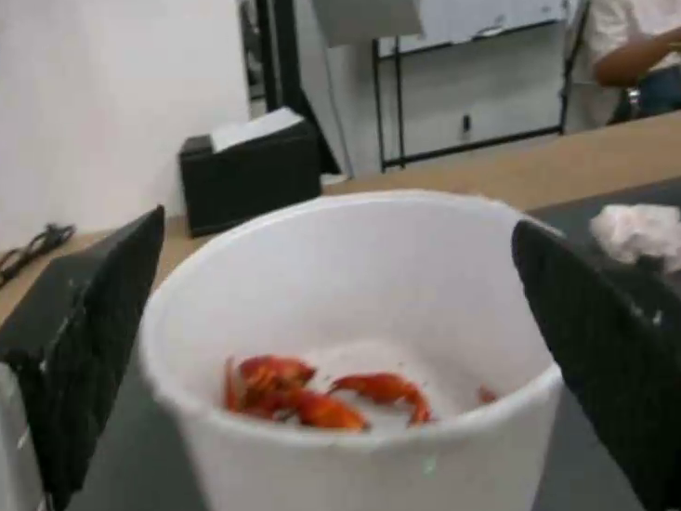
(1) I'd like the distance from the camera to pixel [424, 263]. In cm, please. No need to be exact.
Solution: Its depth is about 33 centimeters.
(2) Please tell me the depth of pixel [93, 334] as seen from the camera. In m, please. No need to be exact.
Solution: Roughly 0.09 meters from the viewpoint.
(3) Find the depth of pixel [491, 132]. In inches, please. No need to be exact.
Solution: Somewhere near 128 inches.
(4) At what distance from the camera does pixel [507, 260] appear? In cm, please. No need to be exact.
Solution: It's about 28 centimeters away.
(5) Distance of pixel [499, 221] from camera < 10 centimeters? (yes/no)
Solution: No.
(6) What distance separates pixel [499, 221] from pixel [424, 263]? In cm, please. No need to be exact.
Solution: Straight line: 6 centimeters.
